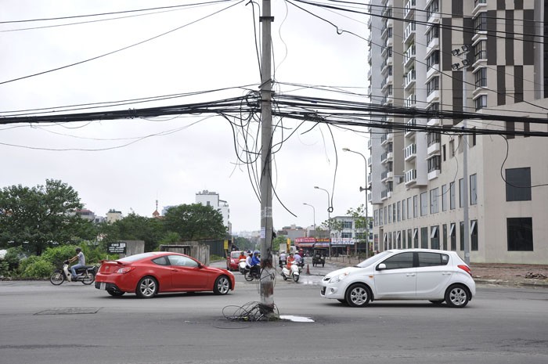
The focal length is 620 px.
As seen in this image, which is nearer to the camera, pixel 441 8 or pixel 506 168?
pixel 506 168

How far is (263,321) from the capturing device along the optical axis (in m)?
13.5

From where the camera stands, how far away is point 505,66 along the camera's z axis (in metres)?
56.3

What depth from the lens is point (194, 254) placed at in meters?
43.1

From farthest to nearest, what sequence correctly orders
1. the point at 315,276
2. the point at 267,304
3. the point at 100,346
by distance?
the point at 315,276 > the point at 267,304 > the point at 100,346

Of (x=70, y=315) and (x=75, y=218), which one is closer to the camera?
(x=70, y=315)

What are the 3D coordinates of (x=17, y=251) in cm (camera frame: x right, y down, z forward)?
(-1417, 385, 3419)

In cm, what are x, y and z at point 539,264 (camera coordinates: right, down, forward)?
(2030, 634, 4725)

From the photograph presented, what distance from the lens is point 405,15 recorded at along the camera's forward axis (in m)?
74.2

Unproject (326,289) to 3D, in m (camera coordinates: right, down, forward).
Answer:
(1.40, 2.89, 16.66)

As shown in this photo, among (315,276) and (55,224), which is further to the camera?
(55,224)

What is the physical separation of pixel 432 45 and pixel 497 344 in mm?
55178

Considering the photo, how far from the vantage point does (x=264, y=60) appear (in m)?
14.5

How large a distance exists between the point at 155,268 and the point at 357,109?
25.2 feet

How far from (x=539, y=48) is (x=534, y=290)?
36.4m

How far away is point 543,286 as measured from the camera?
28.2 meters

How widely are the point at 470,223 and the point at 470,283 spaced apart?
3925 cm

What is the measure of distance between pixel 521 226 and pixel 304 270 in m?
17.8

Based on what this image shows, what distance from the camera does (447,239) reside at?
199 ft

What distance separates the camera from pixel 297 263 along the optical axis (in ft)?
127

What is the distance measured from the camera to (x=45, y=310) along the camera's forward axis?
15.5m

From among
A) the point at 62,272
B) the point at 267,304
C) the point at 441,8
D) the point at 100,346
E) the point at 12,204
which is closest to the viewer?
the point at 100,346

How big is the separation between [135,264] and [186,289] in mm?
1940
